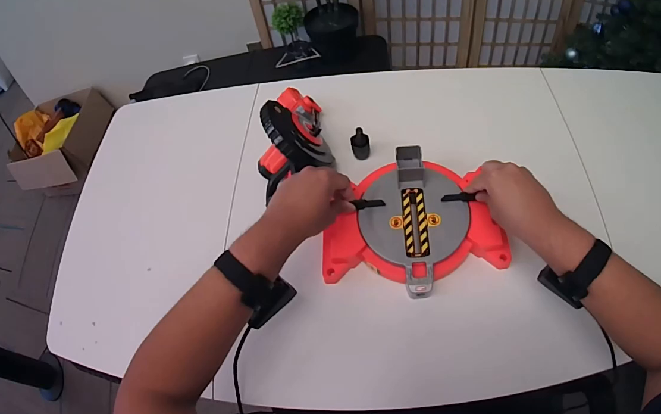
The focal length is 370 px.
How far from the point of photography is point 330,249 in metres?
0.486

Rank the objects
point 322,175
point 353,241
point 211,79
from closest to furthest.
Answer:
1. point 322,175
2. point 353,241
3. point 211,79

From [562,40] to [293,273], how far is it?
4.365ft

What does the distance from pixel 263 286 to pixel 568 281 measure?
1.090ft

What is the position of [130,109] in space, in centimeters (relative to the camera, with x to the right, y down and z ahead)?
(-48.4, -21.1, 75.3)

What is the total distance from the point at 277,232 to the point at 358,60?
96.8 cm

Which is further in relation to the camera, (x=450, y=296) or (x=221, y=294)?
(x=450, y=296)

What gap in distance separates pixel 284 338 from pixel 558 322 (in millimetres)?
379

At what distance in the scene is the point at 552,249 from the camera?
33.3cm

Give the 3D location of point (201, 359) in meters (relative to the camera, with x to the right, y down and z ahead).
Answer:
(-0.132, 0.153, 0.326)

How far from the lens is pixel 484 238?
45.3 centimetres

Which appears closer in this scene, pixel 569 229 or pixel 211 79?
pixel 569 229

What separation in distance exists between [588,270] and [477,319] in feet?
0.567

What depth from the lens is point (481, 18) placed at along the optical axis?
1.109 metres

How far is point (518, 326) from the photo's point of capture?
428mm

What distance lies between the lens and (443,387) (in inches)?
16.05

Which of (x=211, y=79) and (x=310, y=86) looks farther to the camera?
(x=211, y=79)

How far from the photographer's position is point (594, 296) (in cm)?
30.6

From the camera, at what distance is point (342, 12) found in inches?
40.79

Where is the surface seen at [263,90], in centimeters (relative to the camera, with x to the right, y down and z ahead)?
(-14.3, -23.4, 71.8)

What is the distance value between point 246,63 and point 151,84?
405mm

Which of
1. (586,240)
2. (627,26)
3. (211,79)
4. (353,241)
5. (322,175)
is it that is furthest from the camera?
(211,79)

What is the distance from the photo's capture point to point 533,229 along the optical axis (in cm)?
34.8
